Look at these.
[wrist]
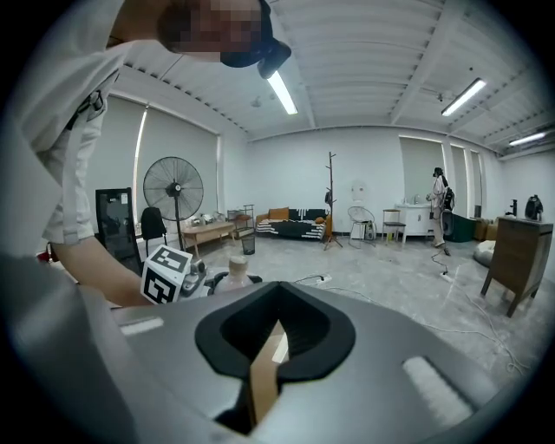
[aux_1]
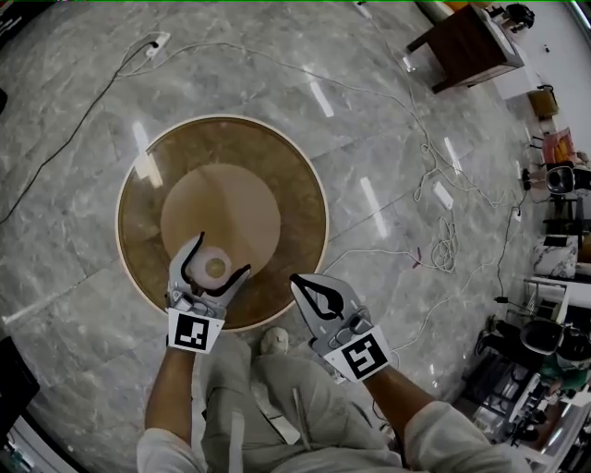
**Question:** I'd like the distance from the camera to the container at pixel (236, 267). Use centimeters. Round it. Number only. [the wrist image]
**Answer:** 20

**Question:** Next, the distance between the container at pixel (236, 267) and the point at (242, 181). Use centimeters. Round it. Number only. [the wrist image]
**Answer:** 359

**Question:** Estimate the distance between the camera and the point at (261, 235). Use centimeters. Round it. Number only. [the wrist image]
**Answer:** 340

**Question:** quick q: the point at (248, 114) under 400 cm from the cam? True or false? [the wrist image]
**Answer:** true

